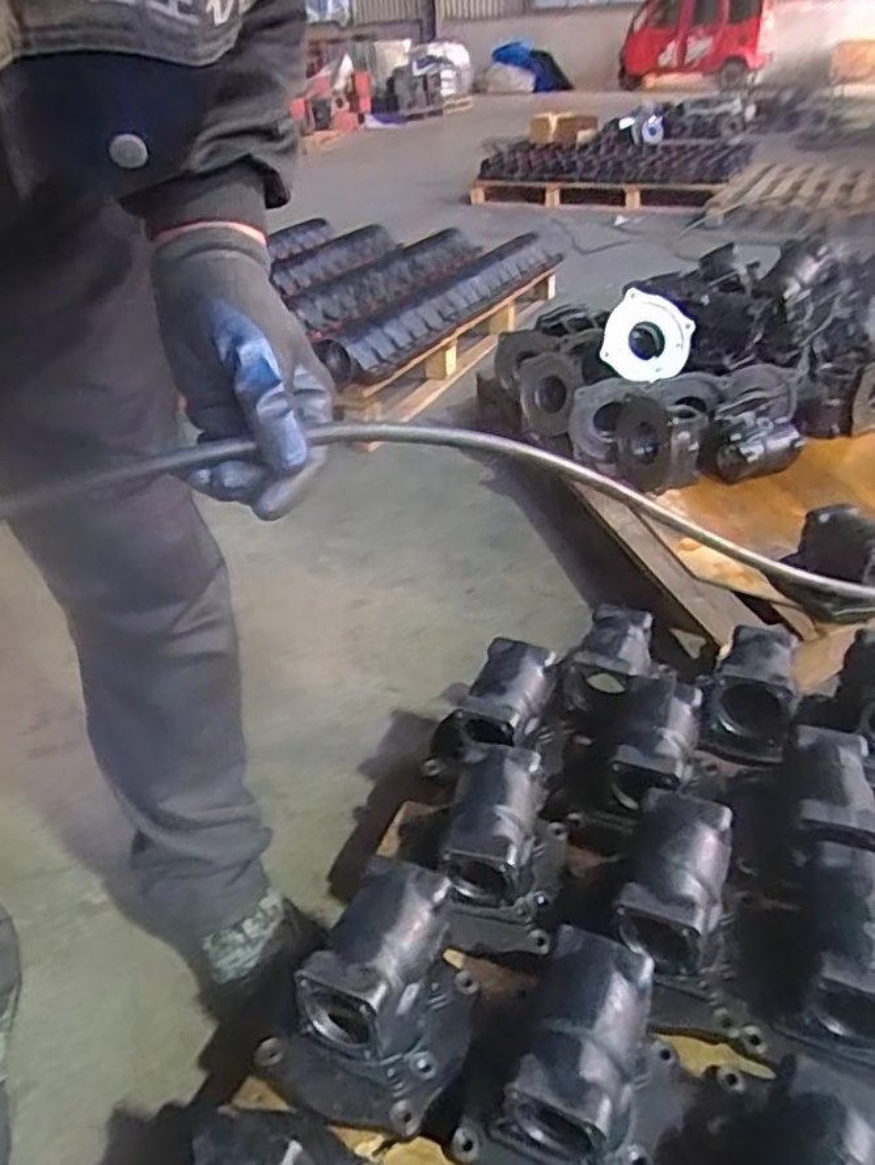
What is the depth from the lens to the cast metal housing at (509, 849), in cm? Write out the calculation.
Edge pixels: (520, 747), (485, 950)
True span parallel to the image plane ≈ 18.7 cm
Span in pixels = sqrt((520 - 485)^2 + (950 - 747)^2) = 206 px
Focal length ≈ 780 px
Depth = focal length * true span / span in pixels = 780 * 18.7 / 206 = 70.8 cm
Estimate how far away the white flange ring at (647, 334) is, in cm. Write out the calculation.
Edge pixels: (660, 295), (630, 381)
True span parallel to the image plane ≈ 16.2 cm
Span in pixels = sqrt((660 - 630)^2 + (381 - 295)^2) = 91 px
Depth = focal length * true span / span in pixels = 780 * 16.2 / 91 = 138.9 cm
